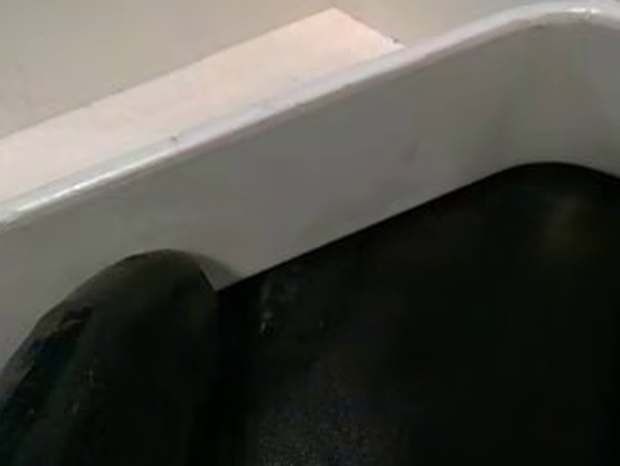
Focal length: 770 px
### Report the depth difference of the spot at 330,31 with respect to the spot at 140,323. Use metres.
0.055

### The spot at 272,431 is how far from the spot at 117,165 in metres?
0.039

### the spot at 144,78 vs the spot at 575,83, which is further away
spot at 144,78

